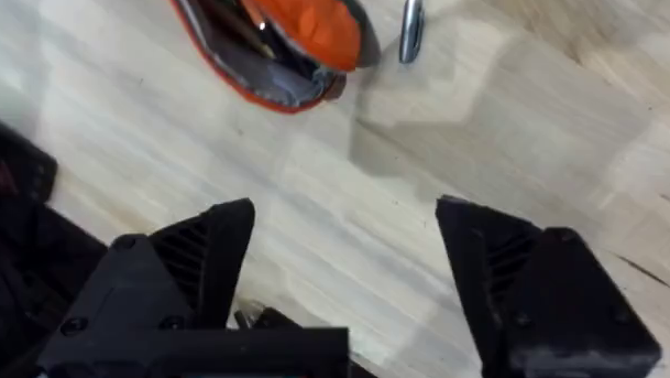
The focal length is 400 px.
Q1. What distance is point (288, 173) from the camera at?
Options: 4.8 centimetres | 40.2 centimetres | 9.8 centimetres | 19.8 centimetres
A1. 40.2 centimetres

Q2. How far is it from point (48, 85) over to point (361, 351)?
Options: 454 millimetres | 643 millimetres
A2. 454 millimetres

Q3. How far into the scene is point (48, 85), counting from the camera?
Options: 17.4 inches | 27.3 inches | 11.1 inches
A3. 17.4 inches

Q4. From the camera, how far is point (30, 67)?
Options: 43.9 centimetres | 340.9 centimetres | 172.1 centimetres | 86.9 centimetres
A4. 43.9 centimetres

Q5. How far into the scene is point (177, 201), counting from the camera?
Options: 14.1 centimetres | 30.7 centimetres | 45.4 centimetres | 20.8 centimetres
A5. 45.4 centimetres

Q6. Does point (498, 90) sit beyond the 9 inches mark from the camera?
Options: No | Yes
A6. Yes

